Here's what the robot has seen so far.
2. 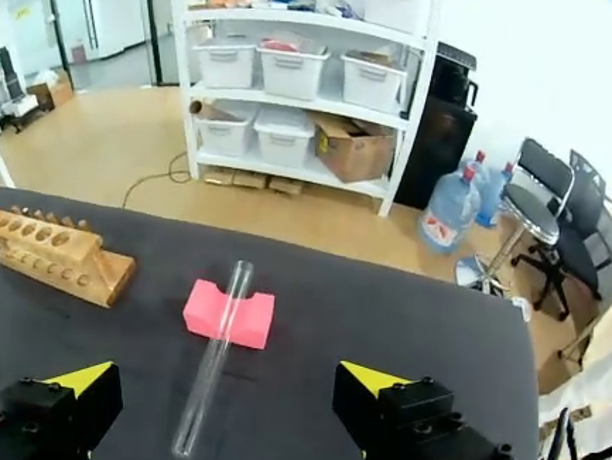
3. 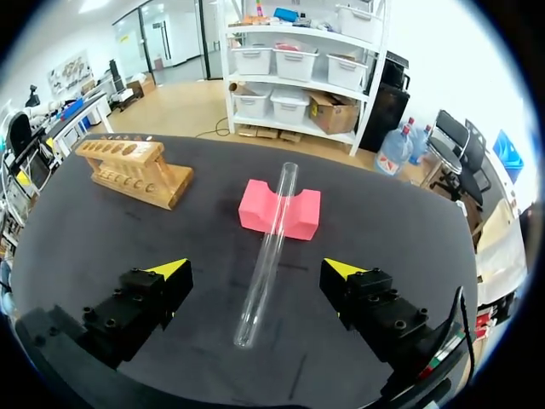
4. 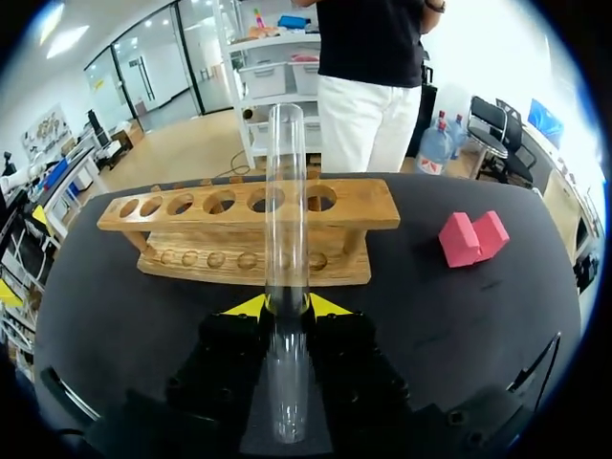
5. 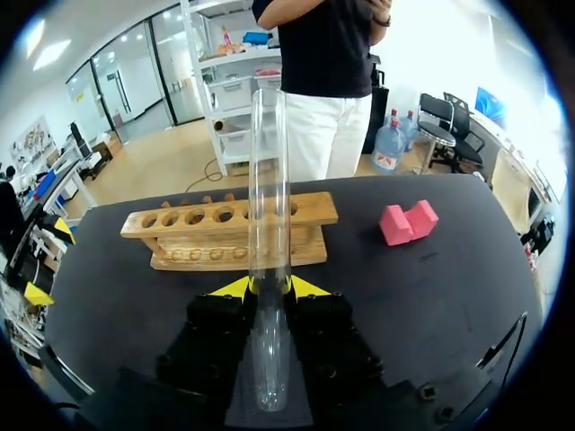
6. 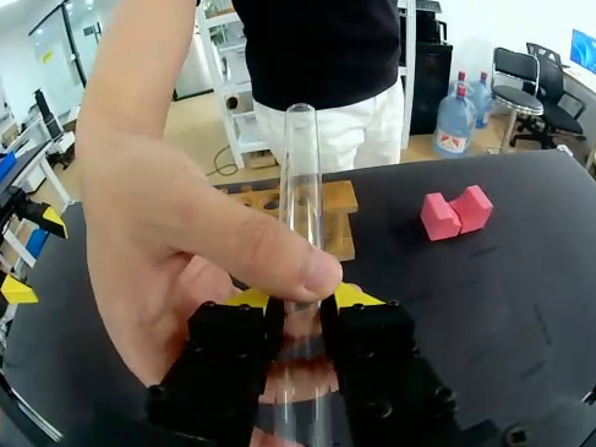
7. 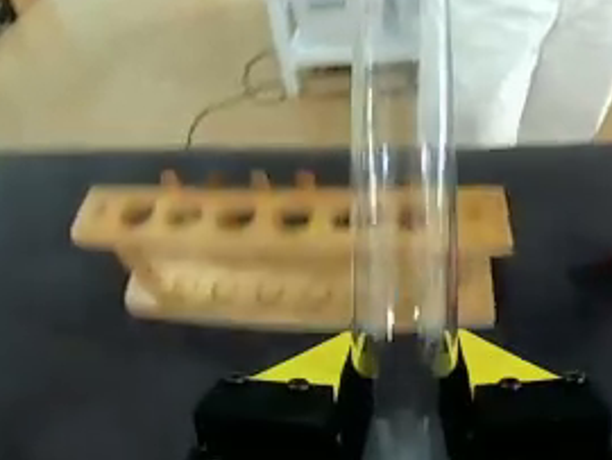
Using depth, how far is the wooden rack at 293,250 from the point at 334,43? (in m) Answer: 1.49 metres
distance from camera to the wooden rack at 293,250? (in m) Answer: 0.23 metres
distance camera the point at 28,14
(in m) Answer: 3.02 metres
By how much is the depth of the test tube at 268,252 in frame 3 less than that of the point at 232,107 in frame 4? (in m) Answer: 2.61 metres
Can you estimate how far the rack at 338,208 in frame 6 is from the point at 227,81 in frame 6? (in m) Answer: 1.41 metres
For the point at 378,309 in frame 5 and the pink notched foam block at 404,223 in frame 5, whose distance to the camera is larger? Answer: the pink notched foam block at 404,223 in frame 5
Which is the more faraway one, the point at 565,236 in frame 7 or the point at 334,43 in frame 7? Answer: the point at 334,43 in frame 7
